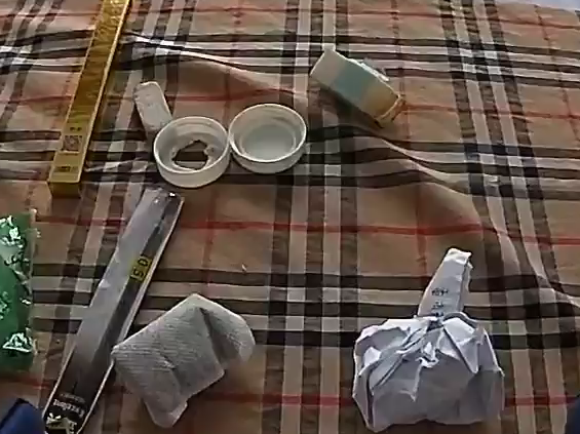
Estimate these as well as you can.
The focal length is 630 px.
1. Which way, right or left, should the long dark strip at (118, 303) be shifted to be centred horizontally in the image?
right
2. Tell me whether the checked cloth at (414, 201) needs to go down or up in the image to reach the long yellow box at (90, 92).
up
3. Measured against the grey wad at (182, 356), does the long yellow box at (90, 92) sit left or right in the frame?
left
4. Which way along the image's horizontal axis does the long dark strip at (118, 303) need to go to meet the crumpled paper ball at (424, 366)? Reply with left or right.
right
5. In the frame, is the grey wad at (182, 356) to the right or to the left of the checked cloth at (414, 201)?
left
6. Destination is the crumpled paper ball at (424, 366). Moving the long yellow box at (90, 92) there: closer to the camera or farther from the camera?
closer
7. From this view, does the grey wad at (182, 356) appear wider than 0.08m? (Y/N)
N
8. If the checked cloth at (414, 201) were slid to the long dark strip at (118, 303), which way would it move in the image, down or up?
down
